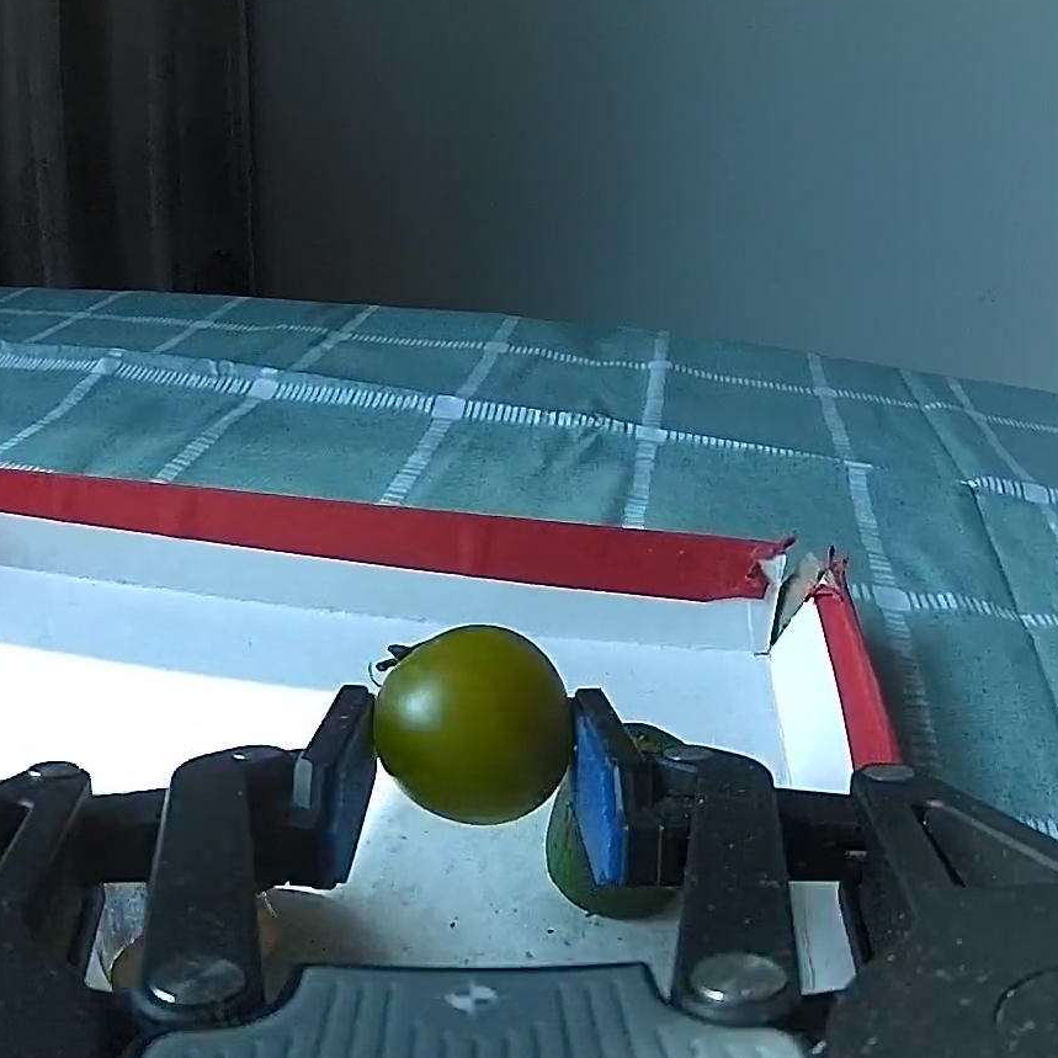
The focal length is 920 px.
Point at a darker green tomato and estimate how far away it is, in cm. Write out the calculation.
Position in the image: (474, 719)
Edges: (472, 625), (472, 824)
Span in pixels = 824 − 625 = 199 px
Real span ≈ 3.0 cm
Distance from the camera = focal length × real span / span in pixels = 920 × 3.0 / 199 = 13.9 cm
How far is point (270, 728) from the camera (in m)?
0.225
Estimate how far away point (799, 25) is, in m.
0.855
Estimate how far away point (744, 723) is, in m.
0.231
